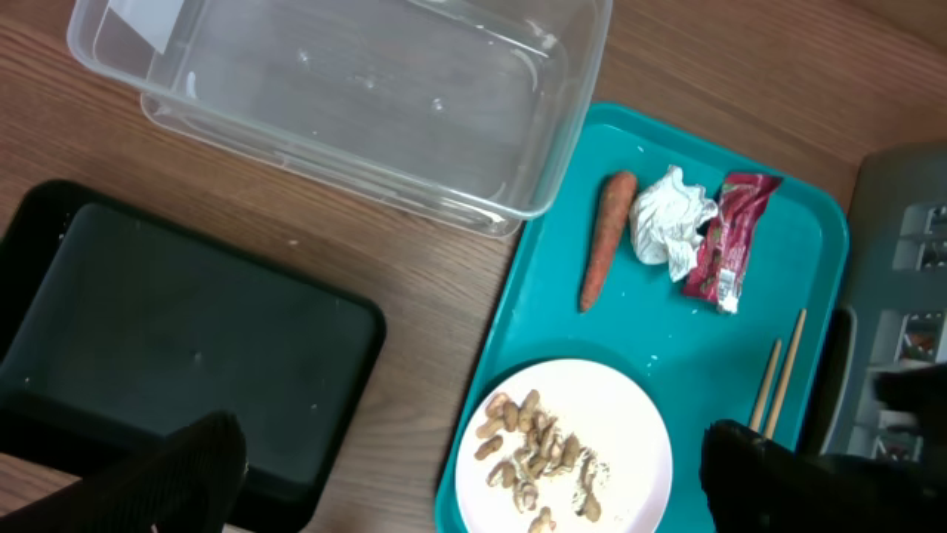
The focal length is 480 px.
Vertical direction in the photo, the red wrapper to the orange carrot: up.
For horizontal centring in the image, the red wrapper has to move to the left.
With the camera unmoved, the horizontal direction the orange carrot must move in to be centred is left.
